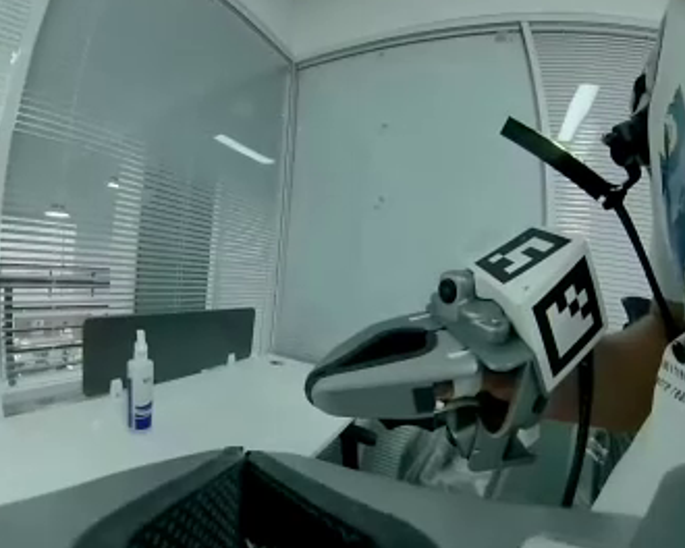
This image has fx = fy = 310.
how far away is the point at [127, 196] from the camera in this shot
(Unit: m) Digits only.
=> 0.794
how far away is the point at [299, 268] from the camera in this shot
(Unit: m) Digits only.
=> 1.546
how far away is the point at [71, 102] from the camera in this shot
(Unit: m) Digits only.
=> 0.601
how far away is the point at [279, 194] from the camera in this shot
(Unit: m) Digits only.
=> 1.543
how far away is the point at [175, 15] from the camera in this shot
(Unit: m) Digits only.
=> 0.888
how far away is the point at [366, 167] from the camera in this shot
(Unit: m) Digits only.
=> 1.457
